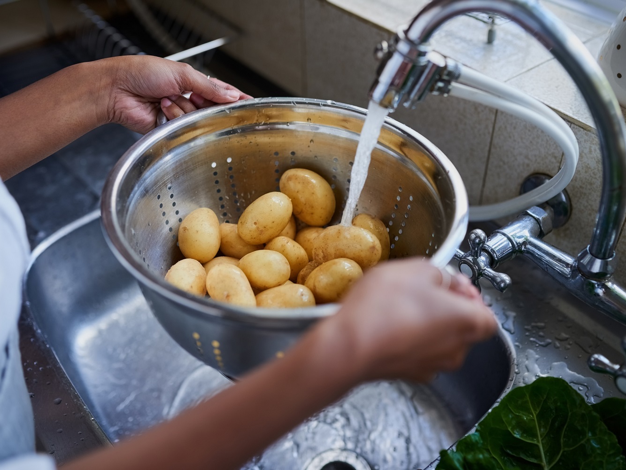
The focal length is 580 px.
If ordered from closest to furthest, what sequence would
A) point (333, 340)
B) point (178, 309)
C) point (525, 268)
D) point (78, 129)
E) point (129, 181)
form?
point (333, 340), point (178, 309), point (129, 181), point (78, 129), point (525, 268)

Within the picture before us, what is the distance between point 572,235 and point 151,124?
643 millimetres

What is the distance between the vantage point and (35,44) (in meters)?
1.53

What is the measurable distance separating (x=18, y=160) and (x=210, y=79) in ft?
0.89

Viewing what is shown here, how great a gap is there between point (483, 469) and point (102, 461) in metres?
0.44

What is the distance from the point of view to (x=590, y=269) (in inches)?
24.4

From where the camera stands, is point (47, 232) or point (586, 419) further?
point (47, 232)

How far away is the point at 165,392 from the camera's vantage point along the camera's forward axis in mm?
897

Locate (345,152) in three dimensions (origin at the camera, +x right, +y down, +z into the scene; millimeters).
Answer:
(41, -103, 723)

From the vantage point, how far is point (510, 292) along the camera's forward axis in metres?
0.91

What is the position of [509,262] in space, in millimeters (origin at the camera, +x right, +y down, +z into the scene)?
(322, 45, 945)

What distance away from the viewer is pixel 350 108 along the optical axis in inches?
26.8

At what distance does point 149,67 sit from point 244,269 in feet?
1.03

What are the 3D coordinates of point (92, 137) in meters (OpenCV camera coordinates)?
(-0.49, -0.22, 1.28)

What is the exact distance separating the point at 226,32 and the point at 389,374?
1206 mm

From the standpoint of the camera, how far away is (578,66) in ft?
1.52

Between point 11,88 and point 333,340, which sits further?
point 11,88

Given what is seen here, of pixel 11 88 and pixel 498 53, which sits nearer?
pixel 498 53

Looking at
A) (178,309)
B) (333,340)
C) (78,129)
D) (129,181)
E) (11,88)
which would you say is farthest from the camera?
(11,88)

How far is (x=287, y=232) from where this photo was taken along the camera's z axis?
767 millimetres

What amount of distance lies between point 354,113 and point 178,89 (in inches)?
10.3

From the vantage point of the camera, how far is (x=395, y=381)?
90 centimetres

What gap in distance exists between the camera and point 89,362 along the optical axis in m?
0.93
